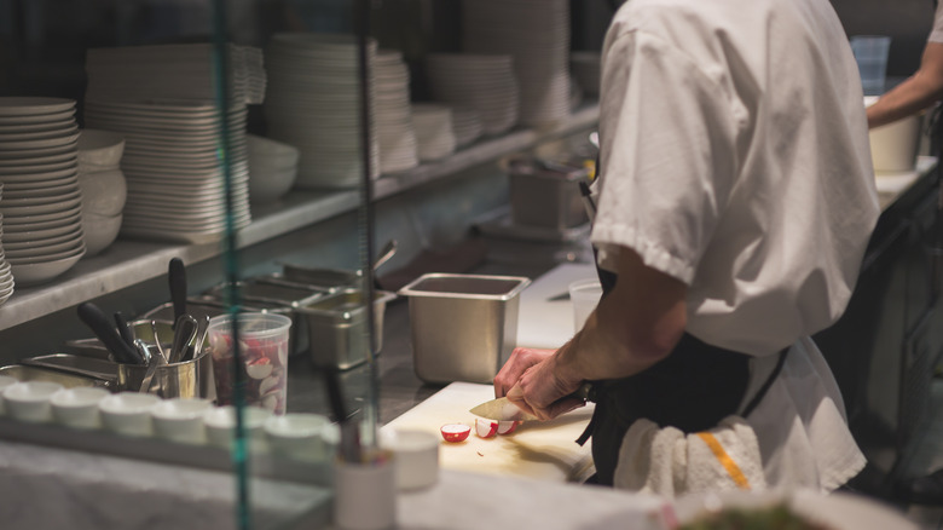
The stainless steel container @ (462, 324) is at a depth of two hundred fifty-nine centimetres.
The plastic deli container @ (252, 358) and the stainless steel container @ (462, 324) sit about sixty-seven centimetres from each other.
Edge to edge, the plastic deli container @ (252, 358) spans thirteen centimetres.
